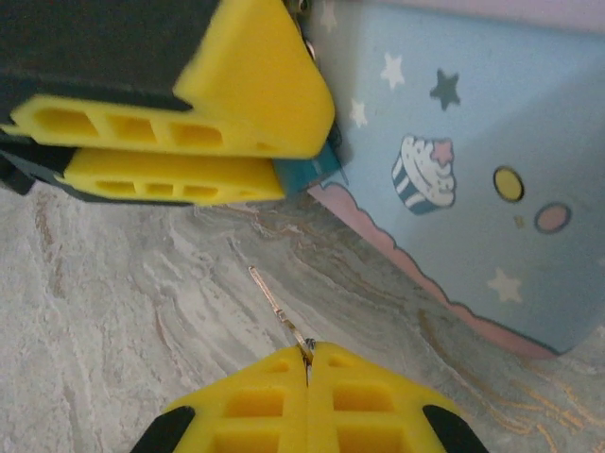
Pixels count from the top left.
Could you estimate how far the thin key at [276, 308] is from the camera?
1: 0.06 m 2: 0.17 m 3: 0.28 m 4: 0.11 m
2

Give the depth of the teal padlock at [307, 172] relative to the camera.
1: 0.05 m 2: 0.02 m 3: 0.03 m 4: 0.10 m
4

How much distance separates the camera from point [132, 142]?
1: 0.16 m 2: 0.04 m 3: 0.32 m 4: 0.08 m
4

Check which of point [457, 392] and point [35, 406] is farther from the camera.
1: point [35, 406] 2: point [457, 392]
1

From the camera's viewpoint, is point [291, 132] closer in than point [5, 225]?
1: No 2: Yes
2

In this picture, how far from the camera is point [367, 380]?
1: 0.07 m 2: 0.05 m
1

